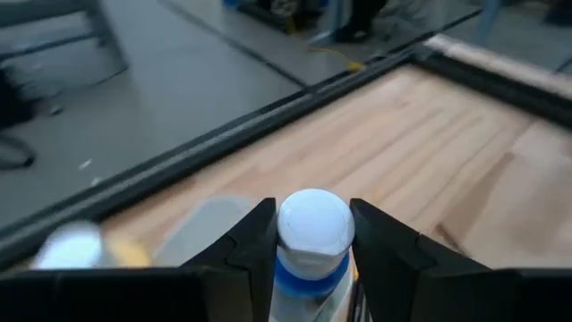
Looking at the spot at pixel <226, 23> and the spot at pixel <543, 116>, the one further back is the spot at pixel <226, 23>.
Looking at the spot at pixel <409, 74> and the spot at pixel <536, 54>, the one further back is the spot at pixel <536, 54>.
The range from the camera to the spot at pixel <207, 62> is 2.41 m.
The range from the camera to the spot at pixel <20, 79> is 2.09 m.
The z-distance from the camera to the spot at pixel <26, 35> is 2.20 m.
